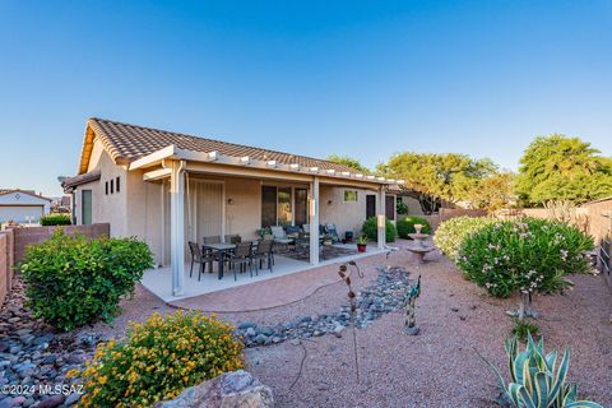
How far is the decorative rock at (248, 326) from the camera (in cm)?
459.6
